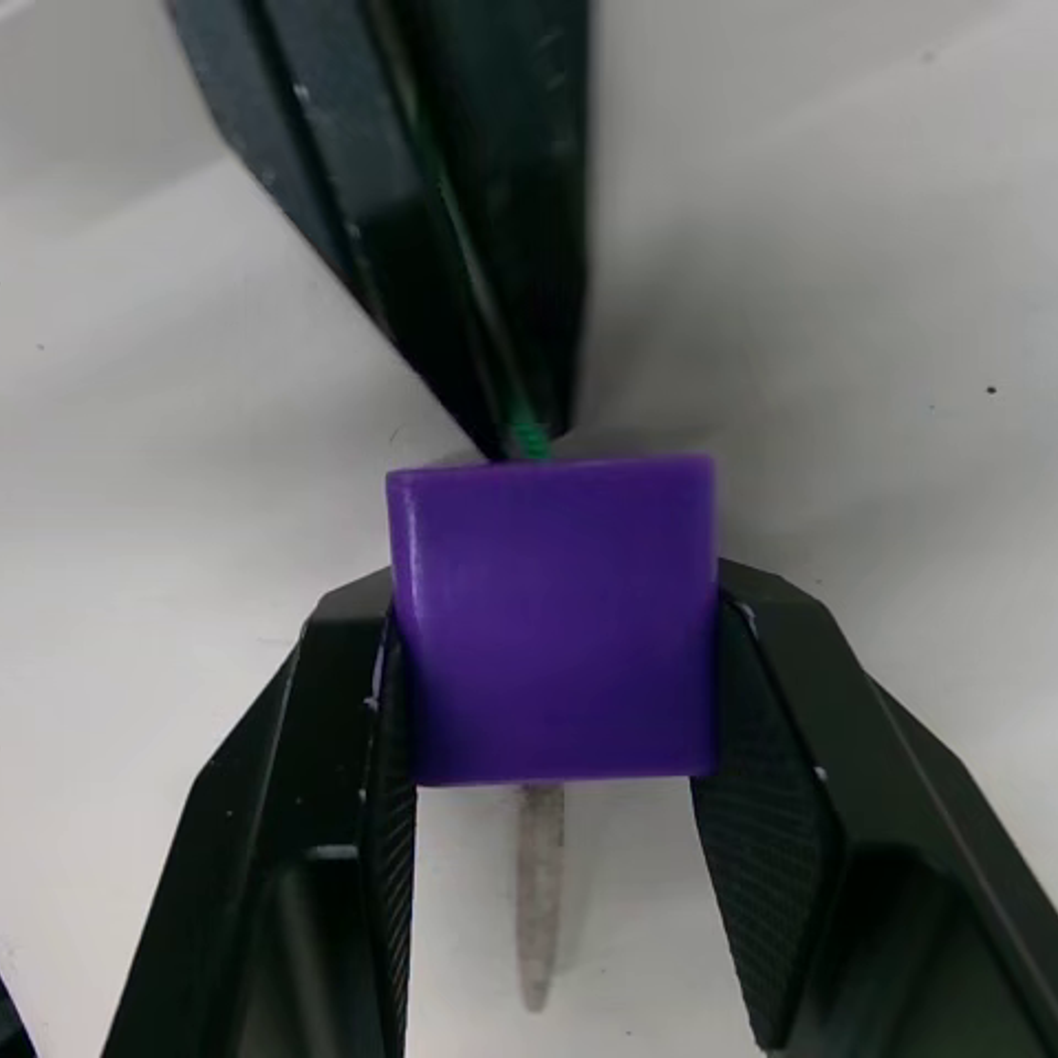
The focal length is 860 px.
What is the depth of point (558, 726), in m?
0.076
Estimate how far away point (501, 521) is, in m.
0.075
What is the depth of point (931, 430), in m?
0.095
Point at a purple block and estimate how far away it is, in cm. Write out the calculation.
Position in the image: (554, 583)
Edge pixels: (549, 464), (563, 778)
Size in the image = sqrt((563 - 549)**2 + (778 - 464)**2) = 314 px
Real size ~ 2.8 cm
Distance from the camera = focal length * real size / size in the image = 860 * 2.8 / 314 = 7.7 cm
